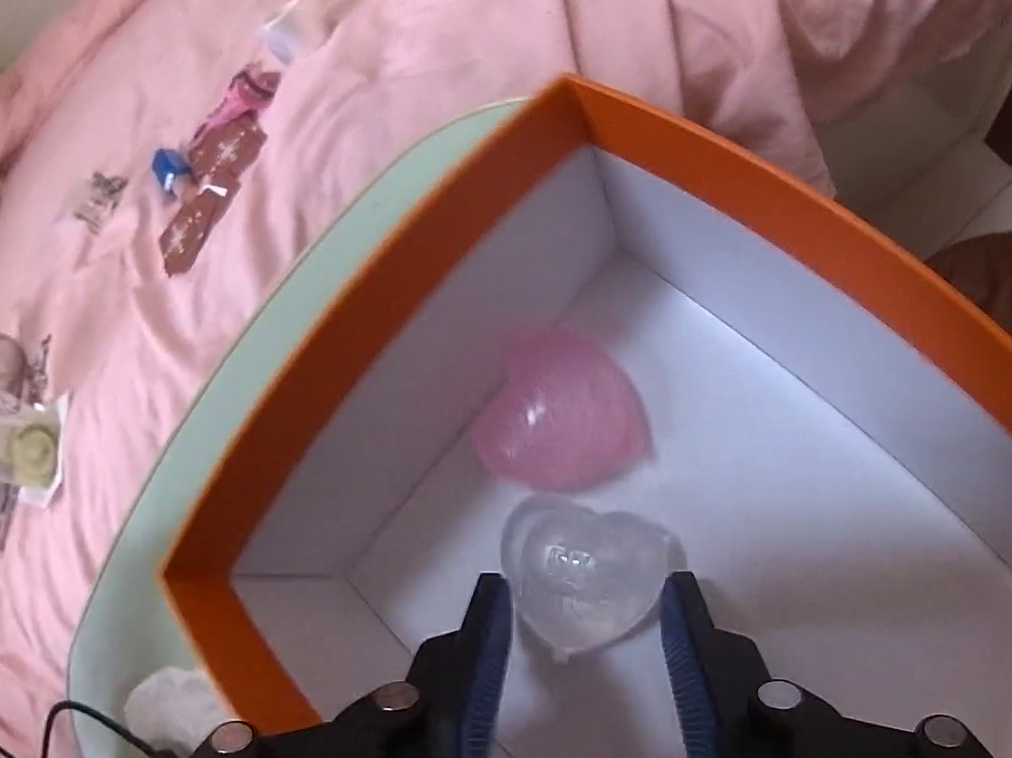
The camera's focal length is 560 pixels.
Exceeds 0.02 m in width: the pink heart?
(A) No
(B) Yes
(B) Yes
